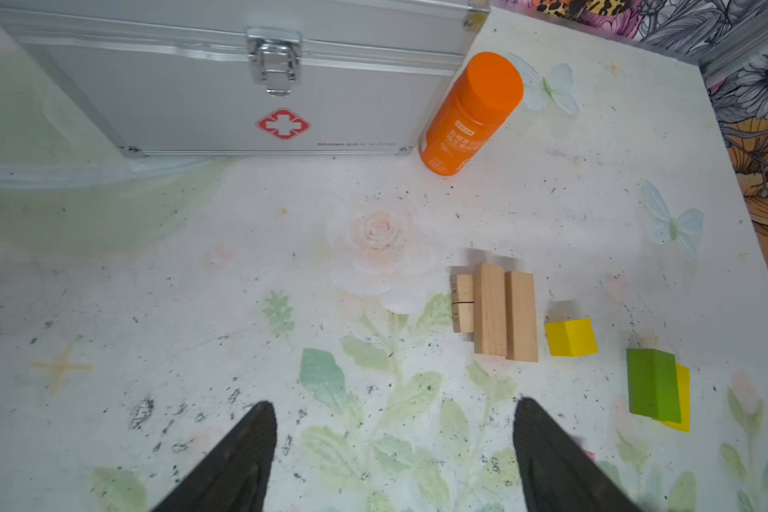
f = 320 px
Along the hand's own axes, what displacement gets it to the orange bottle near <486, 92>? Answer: right by 7.2 centimeters, up by 7.0 centimeters, forward by 20.6 centimeters
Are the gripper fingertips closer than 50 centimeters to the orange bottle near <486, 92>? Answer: yes
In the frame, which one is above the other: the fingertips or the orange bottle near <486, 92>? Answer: the orange bottle near <486, 92>
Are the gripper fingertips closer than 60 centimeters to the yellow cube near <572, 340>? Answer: yes
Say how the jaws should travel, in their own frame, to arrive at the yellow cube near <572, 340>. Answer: right by 16.6 centimeters, down by 12.7 centimeters, forward by 16.5 centimeters
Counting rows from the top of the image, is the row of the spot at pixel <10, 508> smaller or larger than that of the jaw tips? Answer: larger
